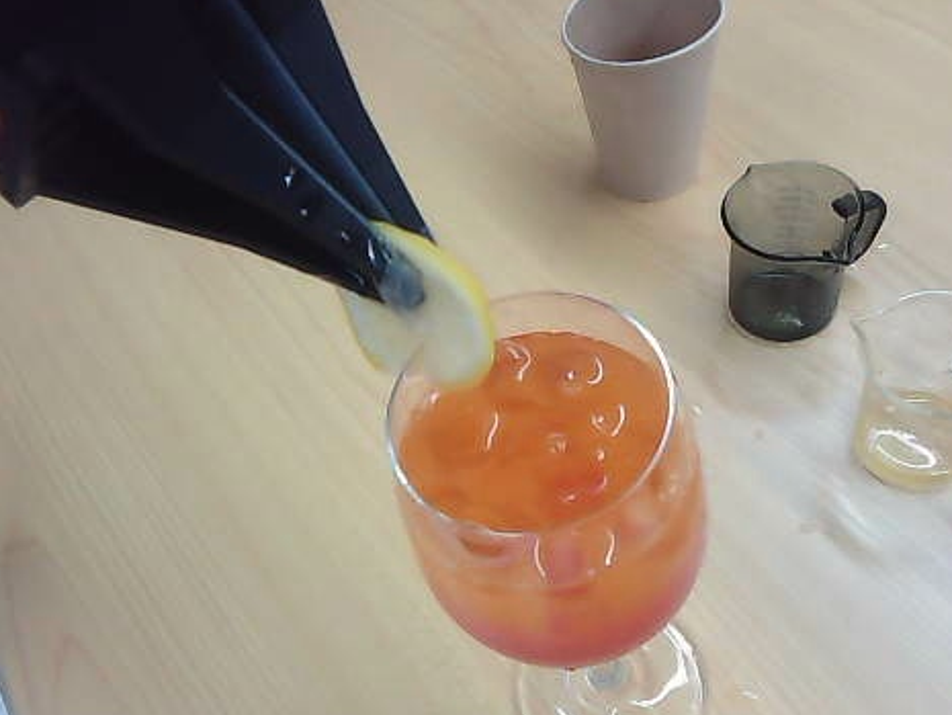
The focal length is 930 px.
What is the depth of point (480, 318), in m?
0.196
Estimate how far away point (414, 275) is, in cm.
19.5
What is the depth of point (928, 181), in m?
0.478
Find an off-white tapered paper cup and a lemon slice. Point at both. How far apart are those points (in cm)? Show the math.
Off-white tapered paper cup: at (641, 27), depth: about 47.6 cm
Lemon slice: at (451, 328), depth: about 20.0 cm
Offset in the image plane: about 20.1 cm
Depth offset = 47.6 - 20.0 = 27.6 cm
Distance = sqrt(offset in the image plane^2 + depth offset^2) = sqrt(20.1^2 + 27.6^2) = 34.1 cm
